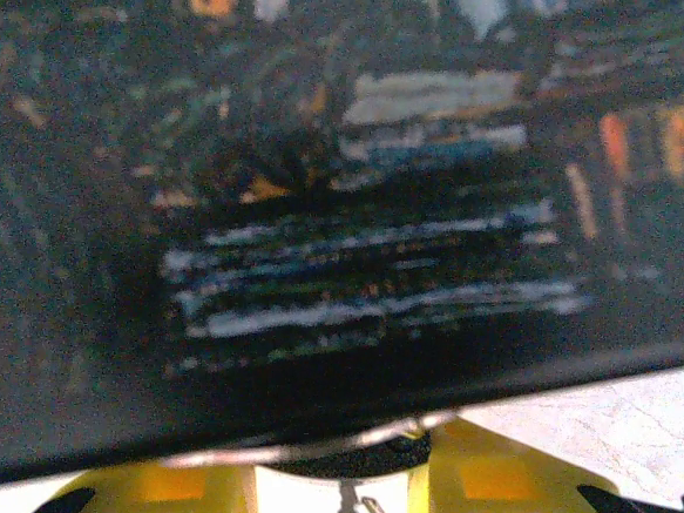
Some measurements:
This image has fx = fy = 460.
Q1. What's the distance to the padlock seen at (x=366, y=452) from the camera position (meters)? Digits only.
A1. 0.076

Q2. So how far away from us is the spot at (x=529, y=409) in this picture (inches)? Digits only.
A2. 9.1

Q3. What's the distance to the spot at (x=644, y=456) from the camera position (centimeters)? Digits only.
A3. 25.6

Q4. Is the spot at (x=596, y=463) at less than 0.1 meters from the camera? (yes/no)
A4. No

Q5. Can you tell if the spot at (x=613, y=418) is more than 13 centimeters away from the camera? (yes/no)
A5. Yes

